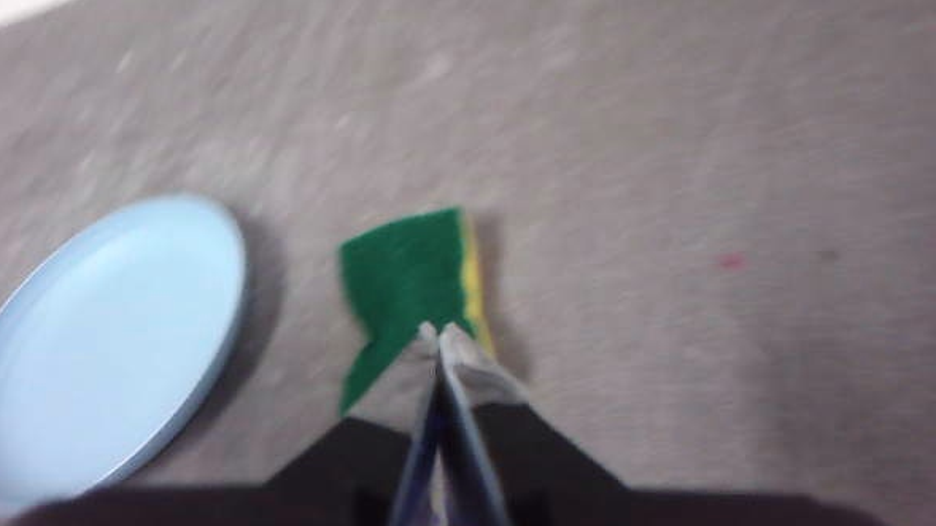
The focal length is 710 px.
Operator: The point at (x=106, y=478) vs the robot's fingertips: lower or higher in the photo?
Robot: lower
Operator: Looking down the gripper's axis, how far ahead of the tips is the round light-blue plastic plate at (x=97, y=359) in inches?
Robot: 9.7 inches
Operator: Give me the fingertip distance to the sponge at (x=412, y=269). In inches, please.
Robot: 8.0 inches
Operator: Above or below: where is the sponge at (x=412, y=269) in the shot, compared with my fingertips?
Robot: above
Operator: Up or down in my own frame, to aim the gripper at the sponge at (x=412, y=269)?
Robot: down
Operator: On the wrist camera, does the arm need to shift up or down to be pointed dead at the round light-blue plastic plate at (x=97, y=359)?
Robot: down
